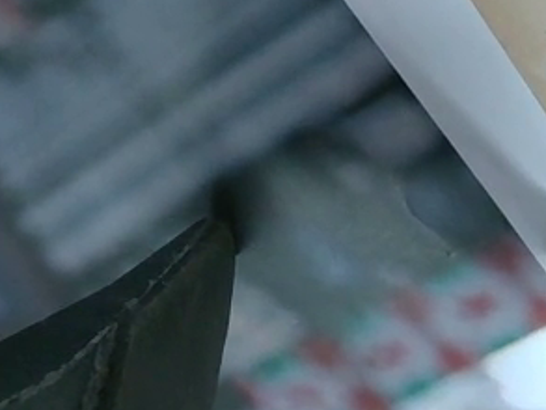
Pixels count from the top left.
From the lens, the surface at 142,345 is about 100 millimetres away.
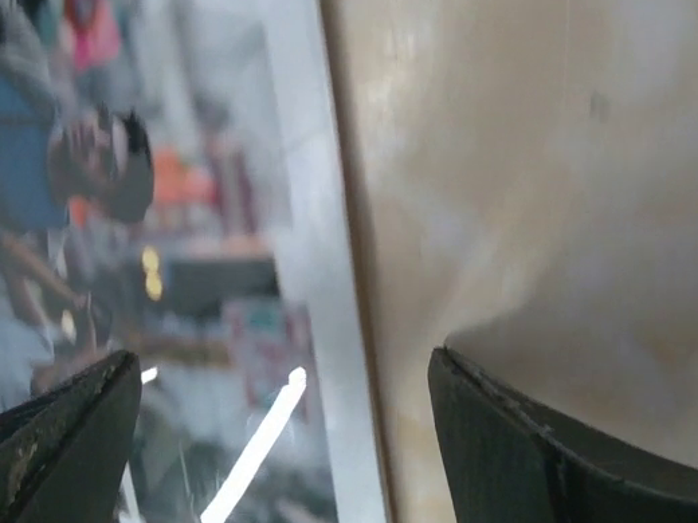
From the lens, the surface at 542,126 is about 126 millimetres away.
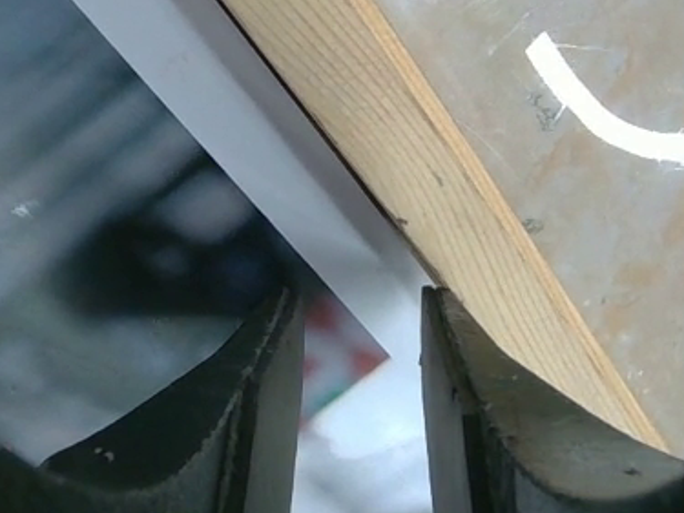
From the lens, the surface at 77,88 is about 122 millimetres away.
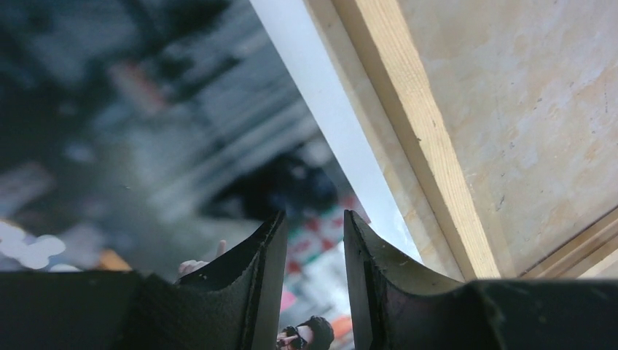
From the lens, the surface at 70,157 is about 115 millimetres away.
